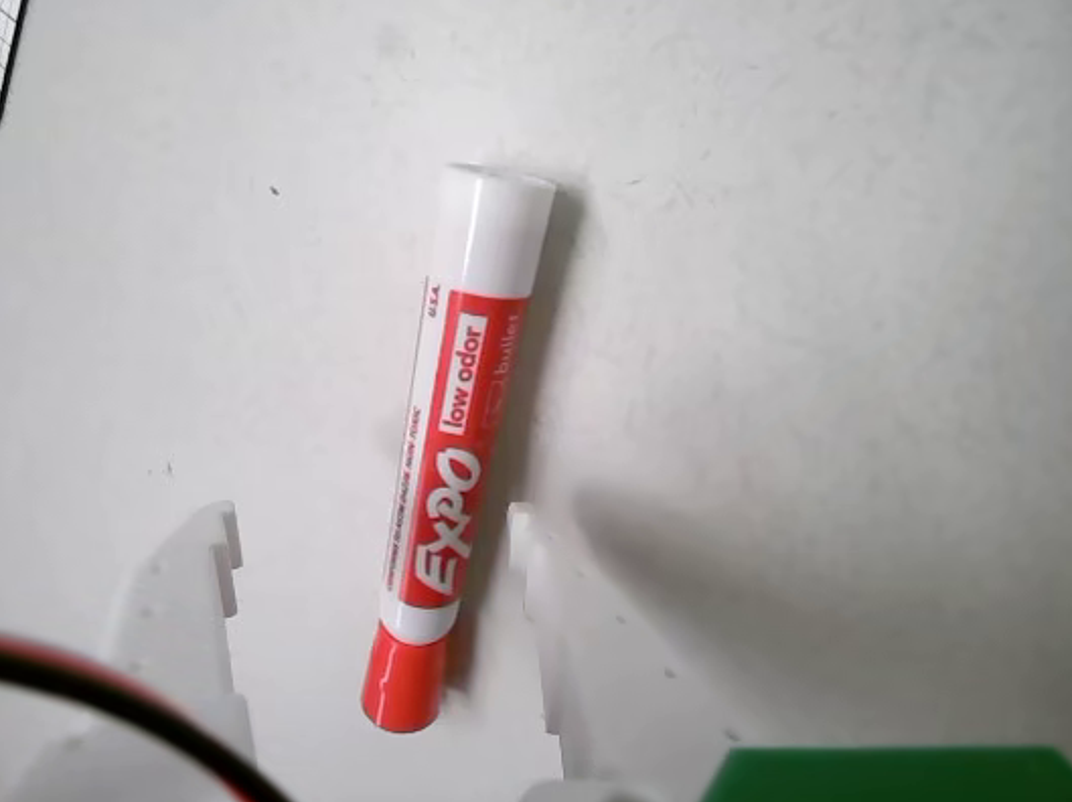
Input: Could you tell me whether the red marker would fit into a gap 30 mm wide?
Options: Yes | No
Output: Yes
